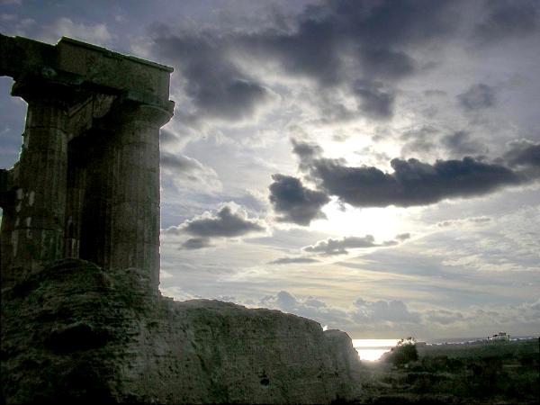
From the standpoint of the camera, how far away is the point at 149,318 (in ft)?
25.8

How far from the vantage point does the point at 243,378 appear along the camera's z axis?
848cm

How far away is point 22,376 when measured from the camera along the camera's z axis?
679 centimetres

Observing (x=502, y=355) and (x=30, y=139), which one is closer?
(x=30, y=139)

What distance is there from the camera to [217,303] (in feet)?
31.5

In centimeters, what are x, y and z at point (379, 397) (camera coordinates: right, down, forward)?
(221, 394, 1121)

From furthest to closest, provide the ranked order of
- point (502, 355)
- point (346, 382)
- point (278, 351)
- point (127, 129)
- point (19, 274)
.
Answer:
point (502, 355) > point (127, 129) > point (19, 274) > point (346, 382) > point (278, 351)

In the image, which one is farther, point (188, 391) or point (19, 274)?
point (19, 274)

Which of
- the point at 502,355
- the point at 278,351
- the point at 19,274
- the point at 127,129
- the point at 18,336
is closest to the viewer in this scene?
the point at 18,336

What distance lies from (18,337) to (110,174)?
968 centimetres

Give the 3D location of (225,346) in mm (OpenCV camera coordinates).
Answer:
(-691, 2226, 8602)

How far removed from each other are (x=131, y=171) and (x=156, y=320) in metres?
8.59

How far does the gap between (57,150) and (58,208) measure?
59.7 inches

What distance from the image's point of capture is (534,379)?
12.4m

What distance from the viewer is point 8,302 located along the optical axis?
775 cm

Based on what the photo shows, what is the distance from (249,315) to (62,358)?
3250 millimetres

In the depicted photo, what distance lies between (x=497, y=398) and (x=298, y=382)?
4.45m

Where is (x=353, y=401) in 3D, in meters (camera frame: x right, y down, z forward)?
(1.59, 3.80, 10.56)

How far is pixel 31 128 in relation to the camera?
1438 cm

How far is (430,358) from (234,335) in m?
19.7

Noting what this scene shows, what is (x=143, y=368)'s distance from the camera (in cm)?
726

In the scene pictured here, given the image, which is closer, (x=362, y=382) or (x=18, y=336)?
(x=18, y=336)

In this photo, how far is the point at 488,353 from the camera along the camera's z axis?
2677 cm
